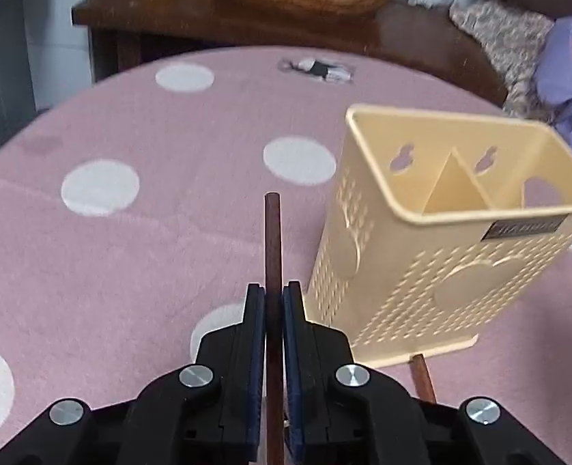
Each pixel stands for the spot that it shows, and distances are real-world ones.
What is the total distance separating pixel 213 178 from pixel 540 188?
0.855 feet

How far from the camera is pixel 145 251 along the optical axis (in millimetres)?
296

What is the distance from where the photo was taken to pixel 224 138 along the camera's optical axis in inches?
15.74

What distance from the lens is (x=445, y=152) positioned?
0.699 ft

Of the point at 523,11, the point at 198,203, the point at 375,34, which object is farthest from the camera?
the point at 523,11

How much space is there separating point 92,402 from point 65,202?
0.172 meters

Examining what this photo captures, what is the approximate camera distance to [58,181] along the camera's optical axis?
1.068ft

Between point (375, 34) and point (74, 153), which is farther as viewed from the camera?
point (375, 34)

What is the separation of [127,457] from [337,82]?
51.8 centimetres

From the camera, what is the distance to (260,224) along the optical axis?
1.094 ft

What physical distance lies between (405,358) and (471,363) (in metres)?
0.056

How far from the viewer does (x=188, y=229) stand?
318 mm

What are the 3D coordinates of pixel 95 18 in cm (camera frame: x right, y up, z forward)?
(-33.0, 36.2, 59.8)

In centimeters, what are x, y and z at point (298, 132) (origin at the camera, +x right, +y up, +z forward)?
(1.3, 10.3, 42.5)

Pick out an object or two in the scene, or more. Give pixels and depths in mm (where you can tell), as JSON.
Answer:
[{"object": "round pink dotted table", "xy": [110, 250], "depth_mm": 291}, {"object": "dark wooden counter", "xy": [164, 4], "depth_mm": 623}, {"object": "cream perforated utensil holder", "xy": [451, 222], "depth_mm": 147}, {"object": "brown chopstick", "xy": [272, 236]}]

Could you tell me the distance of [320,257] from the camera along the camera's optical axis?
24.7cm

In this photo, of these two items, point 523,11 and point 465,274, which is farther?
point 523,11

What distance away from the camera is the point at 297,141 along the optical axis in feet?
1.360
